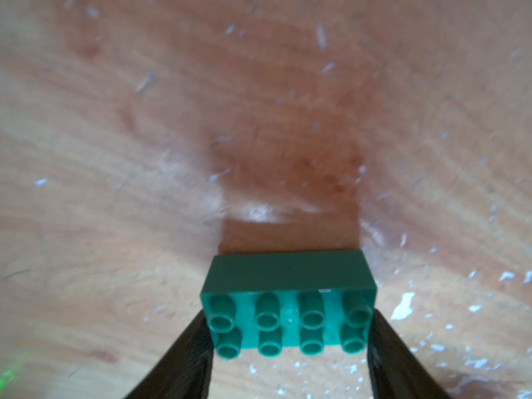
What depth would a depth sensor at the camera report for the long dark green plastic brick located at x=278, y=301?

7.9 cm.

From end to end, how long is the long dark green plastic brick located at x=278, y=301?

6.1 cm.

